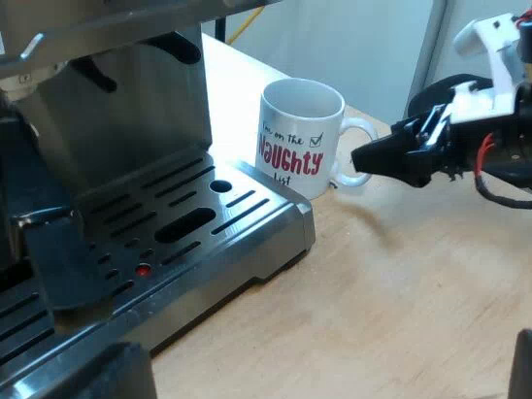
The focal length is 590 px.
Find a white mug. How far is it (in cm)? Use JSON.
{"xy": [303, 121], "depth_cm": 53.0}
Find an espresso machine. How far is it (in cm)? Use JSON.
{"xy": [132, 232], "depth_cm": 43.7}
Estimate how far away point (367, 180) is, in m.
0.60
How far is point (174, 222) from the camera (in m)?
0.45
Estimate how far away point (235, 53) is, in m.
0.83
